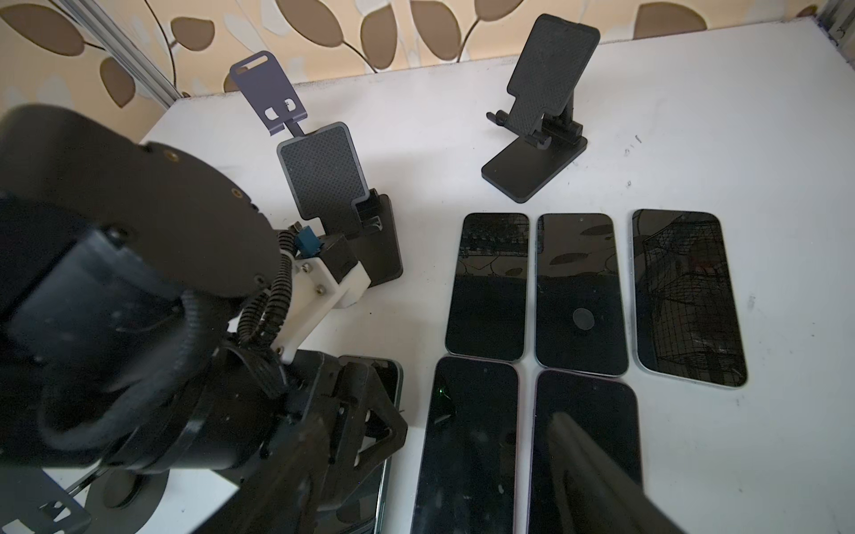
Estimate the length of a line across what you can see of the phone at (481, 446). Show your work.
True size ≈ 7.0 cm
Endpoints: (424, 444), (515, 448)
Apparent size = √((515 − 424)² + (448 − 444)²) = 91 px
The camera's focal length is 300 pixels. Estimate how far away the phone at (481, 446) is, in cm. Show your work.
Depth = focal length × true size / apparent size = 300 × 7.0 / 91 = 23.1 cm
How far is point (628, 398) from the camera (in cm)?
22.2
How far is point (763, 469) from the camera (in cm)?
19.6
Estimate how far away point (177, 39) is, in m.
0.593
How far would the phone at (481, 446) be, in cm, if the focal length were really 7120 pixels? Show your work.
Depth = focal length × true size / apparent size = 7120 × 7.0 / 91 = 547.7 cm
